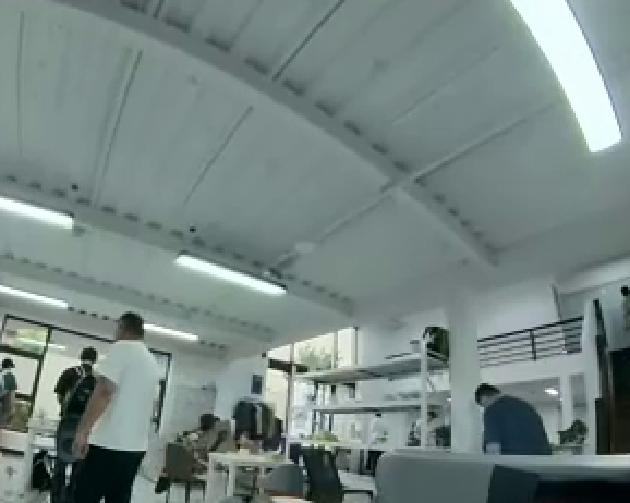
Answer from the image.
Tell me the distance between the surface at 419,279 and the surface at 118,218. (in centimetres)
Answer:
329.0 centimetres
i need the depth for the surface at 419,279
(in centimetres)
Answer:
387.2 centimetres
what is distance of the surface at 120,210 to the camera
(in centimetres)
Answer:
284.8 centimetres
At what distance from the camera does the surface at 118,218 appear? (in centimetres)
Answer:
288.8 centimetres
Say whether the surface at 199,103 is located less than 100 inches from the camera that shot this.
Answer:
yes
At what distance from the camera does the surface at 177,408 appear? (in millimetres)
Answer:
4542 millimetres
